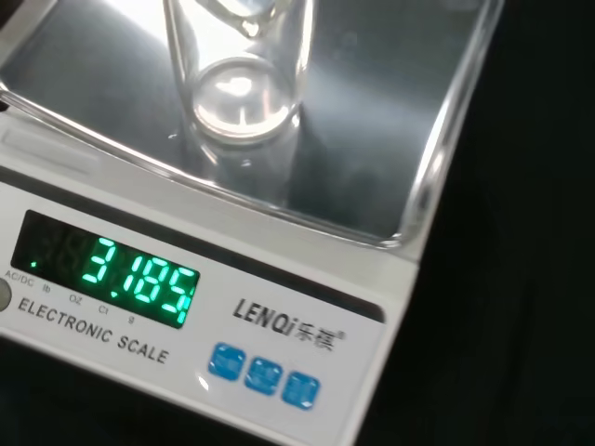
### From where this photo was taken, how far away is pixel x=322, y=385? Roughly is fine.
Close to 23cm.

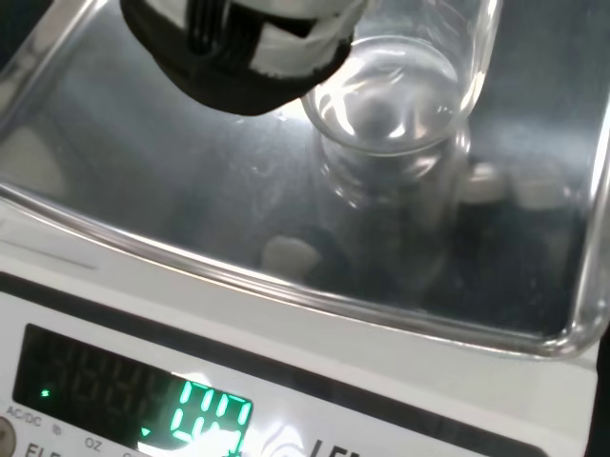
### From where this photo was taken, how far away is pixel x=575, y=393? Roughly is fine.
Close to 14cm.

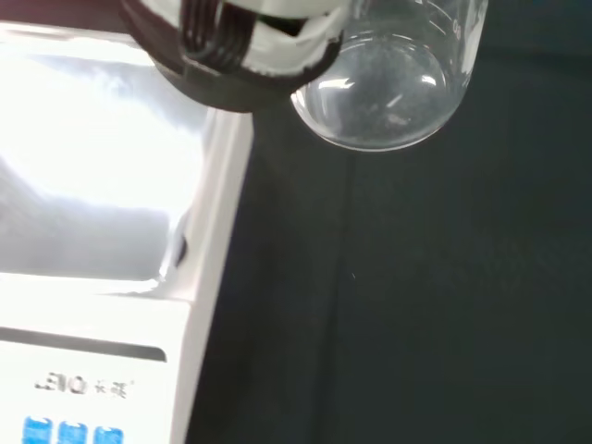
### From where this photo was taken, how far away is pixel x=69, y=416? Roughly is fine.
Close to 25cm.

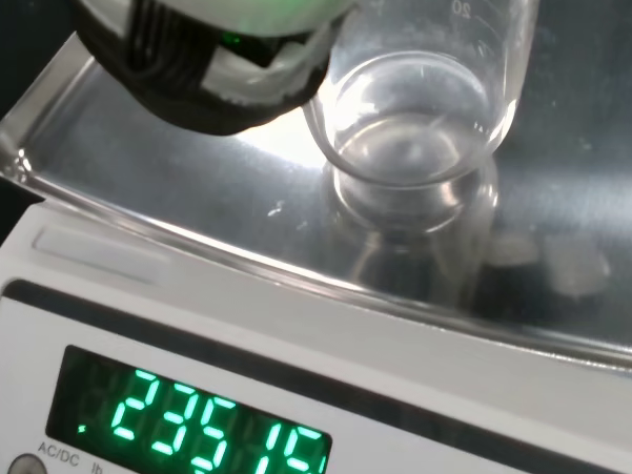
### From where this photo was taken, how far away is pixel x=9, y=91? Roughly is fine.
Close to 30cm.

